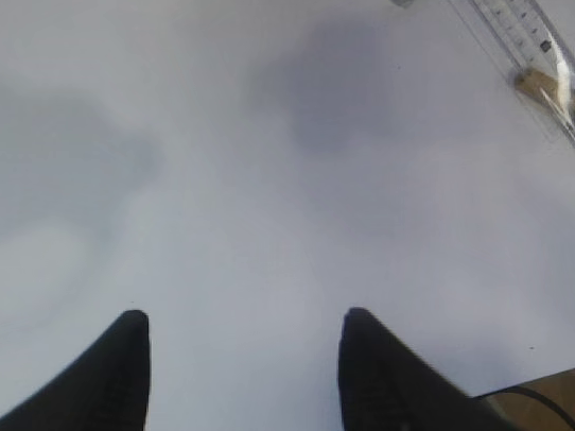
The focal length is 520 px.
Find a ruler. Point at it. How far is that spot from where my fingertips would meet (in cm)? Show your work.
Where the fingertips would meet: pixel (245, 345), depth: about 12.0 cm
Ruler: pixel (493, 2), depth: about 28.3 cm
Forward = object depth - fingertip depth = 28.3 - 12.0 = 16.3 cm
Right of the fingertips: about 13.7 cm
Down from the fingertips: about -14.2 cm
Total distance = sqrt(forward^2 + right^2 + down^2) = sqrt(16.3^2 + 13.7^2 + (-14.2)^2) = 25.6 cm
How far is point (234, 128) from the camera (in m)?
0.266
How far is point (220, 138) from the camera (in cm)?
26.6
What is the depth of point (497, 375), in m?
0.307
